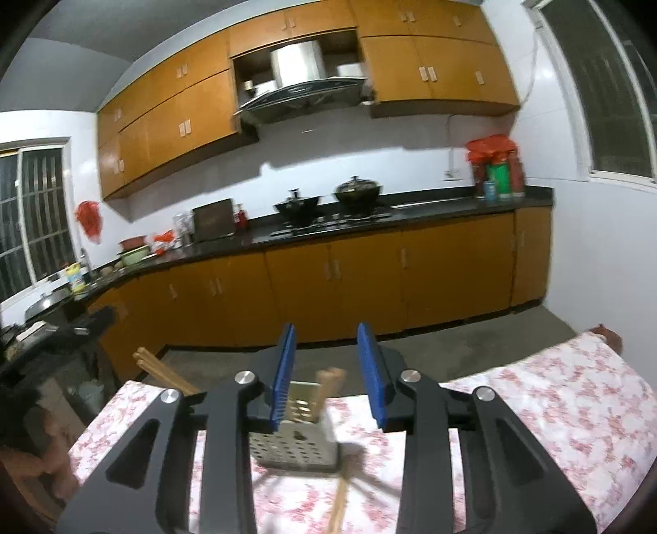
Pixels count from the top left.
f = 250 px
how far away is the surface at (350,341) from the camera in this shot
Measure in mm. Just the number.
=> 1621
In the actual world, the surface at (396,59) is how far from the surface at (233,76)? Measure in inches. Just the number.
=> 44
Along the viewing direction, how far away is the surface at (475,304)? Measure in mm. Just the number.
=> 1425
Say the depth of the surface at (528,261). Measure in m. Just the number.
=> 1.29
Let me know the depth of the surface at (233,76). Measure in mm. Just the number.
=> 1291
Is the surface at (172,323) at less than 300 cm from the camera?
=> yes
